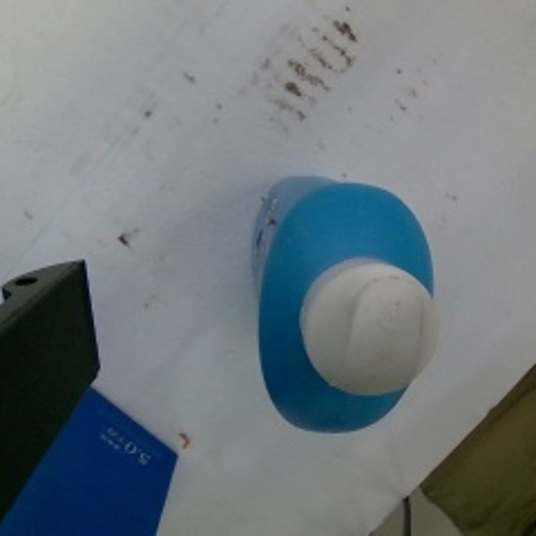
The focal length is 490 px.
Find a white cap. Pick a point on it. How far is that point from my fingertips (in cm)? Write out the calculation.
Where the fingertips would meet: pixel (325, 295), depth ~ 11.2 cm
White cap: pixel (369, 309), depth ~ 10.8 cm
Forward = object depth - fingertip depth = 10.8 - 11.2 = -0.4 cm
Right of the fingertips ~ 0.9 cm
Down from the fingertips ~ 0.3 cm
Distance = sqrt(forward**2 + right**2 + down**2) = sqrt((-0.4)**2 + 0.9**2 + 0.3**2) = 1.0 cm
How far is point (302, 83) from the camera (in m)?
0.286
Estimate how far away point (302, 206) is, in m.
0.143
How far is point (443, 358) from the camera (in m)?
0.318
